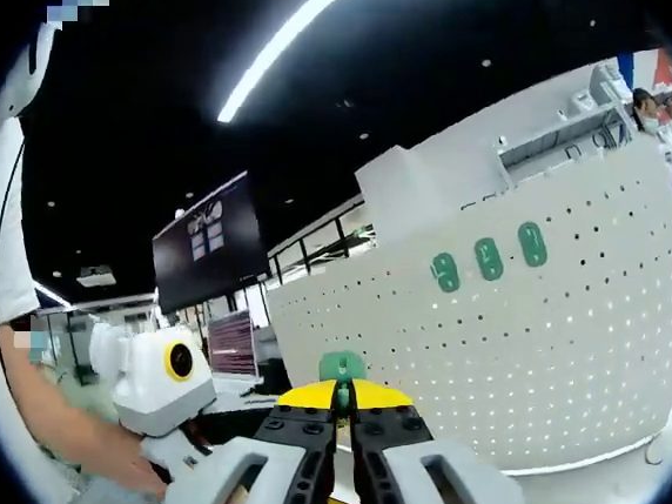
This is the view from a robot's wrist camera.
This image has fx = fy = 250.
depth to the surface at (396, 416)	69mm
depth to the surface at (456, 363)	252mm
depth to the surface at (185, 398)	117mm
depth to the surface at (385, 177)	2917mm
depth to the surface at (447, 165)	2504mm
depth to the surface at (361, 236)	4016mm
